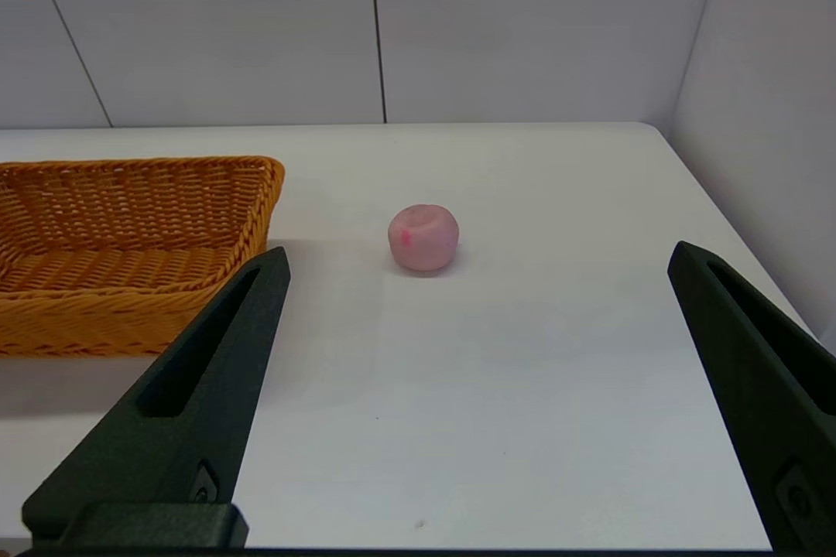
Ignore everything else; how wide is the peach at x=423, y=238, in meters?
About 0.058 m across.
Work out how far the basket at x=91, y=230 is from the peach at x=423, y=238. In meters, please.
0.309 m or so.
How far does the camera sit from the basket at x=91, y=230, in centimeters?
It's 45.4 cm away.
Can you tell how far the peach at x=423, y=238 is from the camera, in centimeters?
About 40.1 cm.
